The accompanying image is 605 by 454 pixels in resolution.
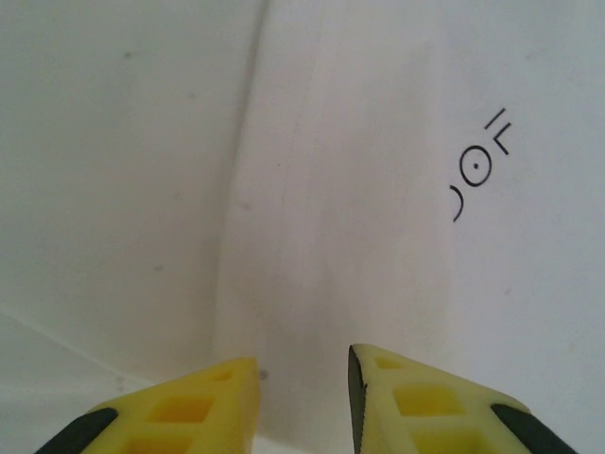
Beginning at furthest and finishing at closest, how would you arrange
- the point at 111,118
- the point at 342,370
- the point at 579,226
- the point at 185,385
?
the point at 579,226 > the point at 342,370 > the point at 111,118 > the point at 185,385

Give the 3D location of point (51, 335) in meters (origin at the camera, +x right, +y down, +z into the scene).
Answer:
(-0.065, 0.028, 0.097)

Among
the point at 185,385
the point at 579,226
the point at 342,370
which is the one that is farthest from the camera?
the point at 579,226

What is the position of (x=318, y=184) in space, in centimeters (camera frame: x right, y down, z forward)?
(0.6, -1.3, 11.3)

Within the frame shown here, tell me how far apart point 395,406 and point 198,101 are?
8.5 centimetres

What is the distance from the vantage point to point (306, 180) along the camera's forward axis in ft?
0.365

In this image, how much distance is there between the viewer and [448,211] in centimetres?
12.8

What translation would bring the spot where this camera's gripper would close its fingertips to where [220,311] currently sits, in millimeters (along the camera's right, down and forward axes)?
(-24, -10, 16)

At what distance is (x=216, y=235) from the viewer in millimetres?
106

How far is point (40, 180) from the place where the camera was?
9.1 centimetres

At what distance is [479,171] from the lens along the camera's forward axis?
0.129 meters

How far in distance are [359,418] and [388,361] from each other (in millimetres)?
13

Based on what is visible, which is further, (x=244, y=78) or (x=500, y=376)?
(x=500, y=376)

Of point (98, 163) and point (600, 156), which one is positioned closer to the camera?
point (98, 163)

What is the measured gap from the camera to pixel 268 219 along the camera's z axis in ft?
0.360

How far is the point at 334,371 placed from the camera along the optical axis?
0.125 m

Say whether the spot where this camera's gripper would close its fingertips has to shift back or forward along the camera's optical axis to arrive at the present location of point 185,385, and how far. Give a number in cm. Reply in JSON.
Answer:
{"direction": "back", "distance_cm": 2.0}

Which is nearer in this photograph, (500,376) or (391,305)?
(391,305)

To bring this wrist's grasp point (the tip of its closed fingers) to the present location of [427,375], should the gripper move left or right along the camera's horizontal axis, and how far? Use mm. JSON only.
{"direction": "right", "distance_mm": 25}

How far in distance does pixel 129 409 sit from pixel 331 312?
6.9 centimetres

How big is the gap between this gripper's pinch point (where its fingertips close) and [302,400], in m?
0.038

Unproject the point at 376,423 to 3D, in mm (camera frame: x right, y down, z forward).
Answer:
(13, 33, 62)

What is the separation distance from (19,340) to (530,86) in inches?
6.96

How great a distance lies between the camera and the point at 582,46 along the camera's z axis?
13.4cm

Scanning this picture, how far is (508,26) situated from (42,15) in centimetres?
13.6

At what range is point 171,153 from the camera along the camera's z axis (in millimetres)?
99

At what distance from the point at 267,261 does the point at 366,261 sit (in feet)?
0.108
